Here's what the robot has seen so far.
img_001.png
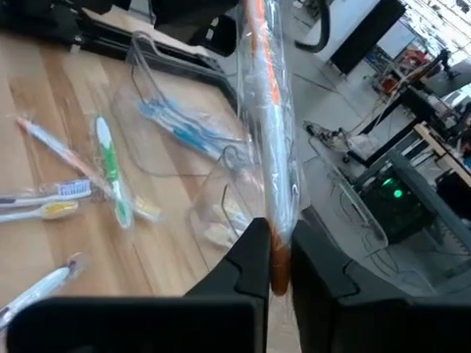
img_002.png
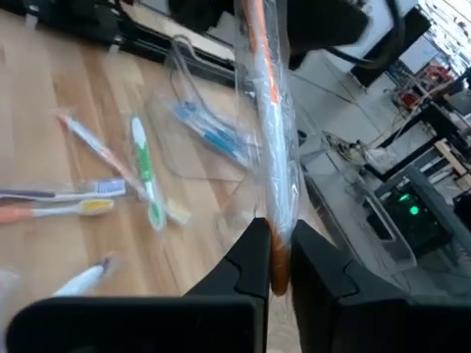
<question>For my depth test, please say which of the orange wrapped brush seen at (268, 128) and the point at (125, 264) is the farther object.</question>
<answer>the point at (125, 264)</answer>
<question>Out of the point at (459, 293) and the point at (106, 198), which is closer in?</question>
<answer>the point at (106, 198)</answer>
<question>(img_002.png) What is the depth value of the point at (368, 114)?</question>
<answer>4.52 meters</answer>
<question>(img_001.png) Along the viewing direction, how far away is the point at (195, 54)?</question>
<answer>0.71 meters</answer>
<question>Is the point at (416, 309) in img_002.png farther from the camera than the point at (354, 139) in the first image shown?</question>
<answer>no</answer>
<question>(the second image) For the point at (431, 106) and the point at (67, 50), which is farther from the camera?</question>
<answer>the point at (431, 106)</answer>
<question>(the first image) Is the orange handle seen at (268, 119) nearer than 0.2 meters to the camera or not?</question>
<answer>yes</answer>
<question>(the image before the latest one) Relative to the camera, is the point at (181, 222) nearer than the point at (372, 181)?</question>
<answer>yes</answer>
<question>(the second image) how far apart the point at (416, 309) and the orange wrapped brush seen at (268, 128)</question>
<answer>0.07 meters</answer>
